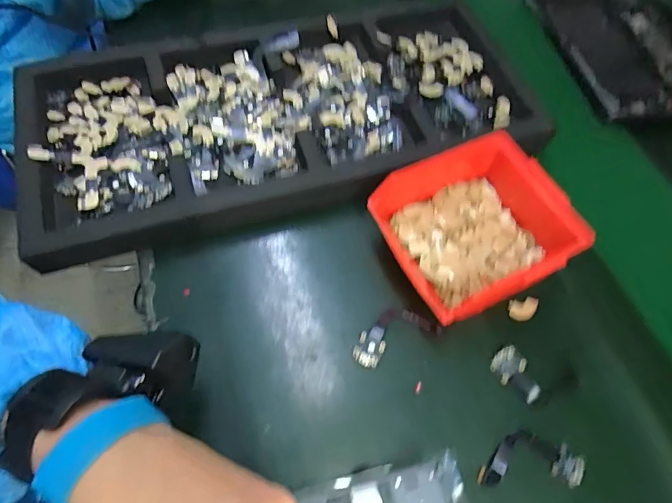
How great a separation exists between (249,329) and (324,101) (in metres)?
0.241

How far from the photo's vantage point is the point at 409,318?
0.364 m

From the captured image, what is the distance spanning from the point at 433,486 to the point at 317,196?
24.1 cm

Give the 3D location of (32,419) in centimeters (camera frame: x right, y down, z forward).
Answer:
(-14.4, 8.0, 21.1)

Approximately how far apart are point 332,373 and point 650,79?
0.510 meters

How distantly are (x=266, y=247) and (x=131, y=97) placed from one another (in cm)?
21.6

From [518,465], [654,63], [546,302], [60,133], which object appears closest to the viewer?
[518,465]

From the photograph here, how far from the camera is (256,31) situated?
1.526ft

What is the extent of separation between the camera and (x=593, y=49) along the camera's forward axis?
21.25 inches

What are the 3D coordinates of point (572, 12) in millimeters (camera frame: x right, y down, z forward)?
(304, -309, 572)

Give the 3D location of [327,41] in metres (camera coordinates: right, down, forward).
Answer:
(-0.009, -0.229, 0.484)

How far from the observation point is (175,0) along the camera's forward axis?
23.11 inches

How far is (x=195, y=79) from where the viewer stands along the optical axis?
0.455 metres

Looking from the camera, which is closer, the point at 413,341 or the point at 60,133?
the point at 413,341

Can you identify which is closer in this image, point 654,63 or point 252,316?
point 252,316

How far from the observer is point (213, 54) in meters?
0.461

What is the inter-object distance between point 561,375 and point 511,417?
53mm

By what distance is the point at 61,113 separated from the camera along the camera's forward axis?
42.7cm

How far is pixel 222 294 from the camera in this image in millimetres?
362

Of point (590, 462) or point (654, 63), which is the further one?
point (654, 63)

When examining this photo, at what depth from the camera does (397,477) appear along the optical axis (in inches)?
11.27

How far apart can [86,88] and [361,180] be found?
29.5 cm

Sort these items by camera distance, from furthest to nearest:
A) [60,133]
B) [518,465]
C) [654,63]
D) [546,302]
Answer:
[654,63], [60,133], [546,302], [518,465]
